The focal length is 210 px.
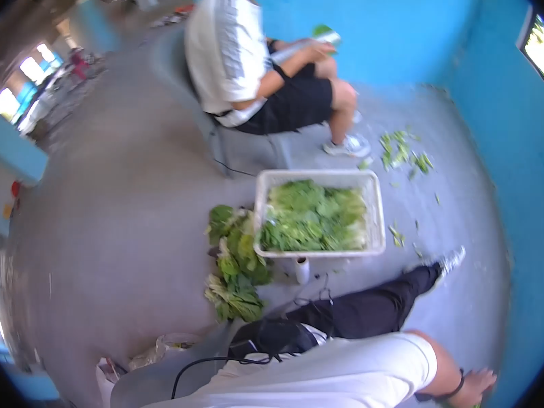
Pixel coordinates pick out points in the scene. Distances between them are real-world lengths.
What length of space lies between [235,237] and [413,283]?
789 mm

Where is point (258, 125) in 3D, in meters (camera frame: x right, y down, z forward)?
(-0.051, -0.304, 0.775)

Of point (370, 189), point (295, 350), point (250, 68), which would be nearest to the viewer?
point (295, 350)

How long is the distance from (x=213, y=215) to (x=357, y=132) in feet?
3.330

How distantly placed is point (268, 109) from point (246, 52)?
268 mm

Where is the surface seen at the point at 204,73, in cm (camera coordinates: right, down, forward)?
(-21.5, -40.9, 54.3)

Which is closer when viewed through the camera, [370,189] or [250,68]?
[250,68]

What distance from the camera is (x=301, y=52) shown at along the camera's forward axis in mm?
558

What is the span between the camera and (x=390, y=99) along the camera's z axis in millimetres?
1410

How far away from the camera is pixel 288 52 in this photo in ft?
2.086

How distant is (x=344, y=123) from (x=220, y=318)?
44.41 inches

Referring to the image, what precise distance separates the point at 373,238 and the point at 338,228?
172 millimetres

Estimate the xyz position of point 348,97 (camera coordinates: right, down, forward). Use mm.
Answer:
(297, -410, 699)

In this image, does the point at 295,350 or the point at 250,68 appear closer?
the point at 295,350

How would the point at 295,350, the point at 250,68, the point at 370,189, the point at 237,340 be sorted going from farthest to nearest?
1. the point at 370,189
2. the point at 250,68
3. the point at 237,340
4. the point at 295,350

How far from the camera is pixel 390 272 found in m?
0.985

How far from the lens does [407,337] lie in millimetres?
165

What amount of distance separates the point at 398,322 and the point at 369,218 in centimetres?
52.4

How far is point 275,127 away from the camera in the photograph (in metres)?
0.801

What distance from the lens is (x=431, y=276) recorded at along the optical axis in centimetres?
71.6

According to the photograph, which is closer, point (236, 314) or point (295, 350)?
point (295, 350)

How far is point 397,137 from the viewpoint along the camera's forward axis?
122.3 centimetres

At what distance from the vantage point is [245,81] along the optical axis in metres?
0.510
